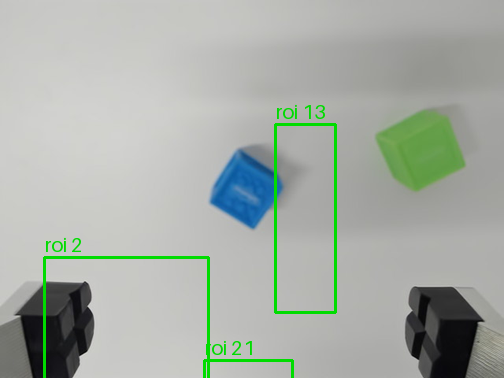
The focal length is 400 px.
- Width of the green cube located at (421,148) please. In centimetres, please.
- About 7.3 cm.
